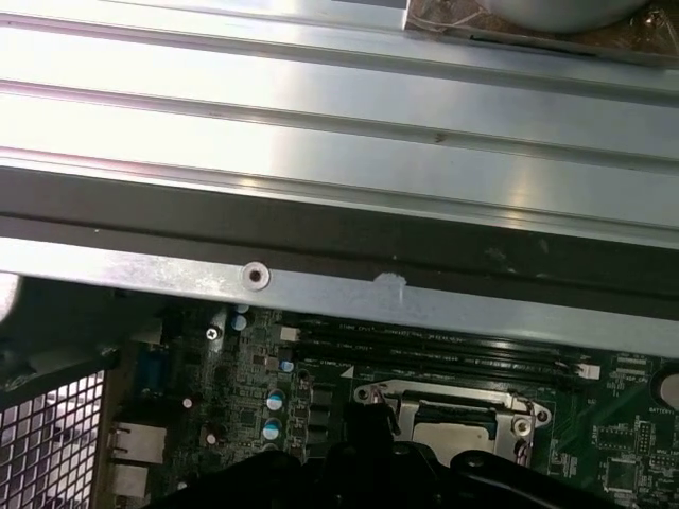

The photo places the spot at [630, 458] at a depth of 21.7 centimetres.
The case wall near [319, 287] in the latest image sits 7.2 centimetres from the camera.
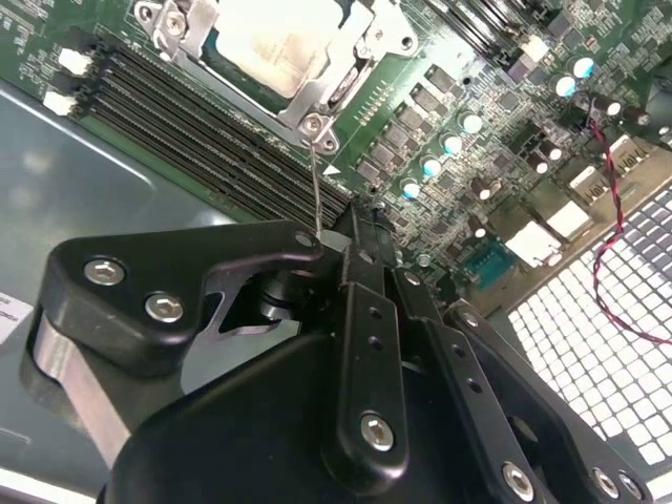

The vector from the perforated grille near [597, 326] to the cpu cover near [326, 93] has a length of 14.8 centimetres.
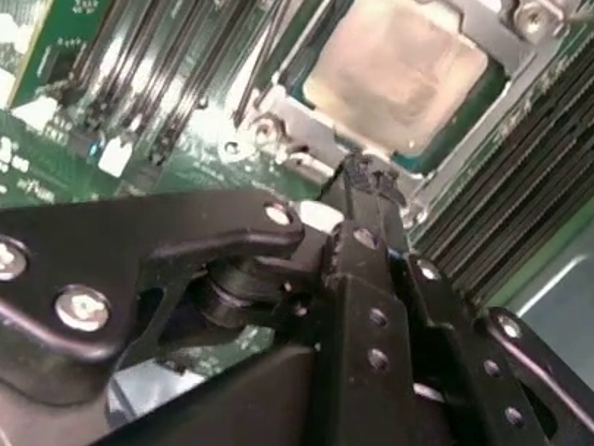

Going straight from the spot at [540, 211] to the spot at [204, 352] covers 13.8 centimetres.
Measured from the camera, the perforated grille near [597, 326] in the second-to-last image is 16.5 centimetres away.
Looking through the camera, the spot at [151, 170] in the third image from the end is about 24.4 centimetres away.
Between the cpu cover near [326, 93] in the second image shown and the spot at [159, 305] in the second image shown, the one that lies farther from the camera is the cpu cover near [326, 93] in the second image shown.
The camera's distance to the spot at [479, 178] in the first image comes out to 24.7 centimetres.
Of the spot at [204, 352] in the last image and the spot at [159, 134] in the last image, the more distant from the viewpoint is the spot at [204, 352] in the last image.
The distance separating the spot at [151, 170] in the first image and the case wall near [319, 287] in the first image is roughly 21.0 centimetres.
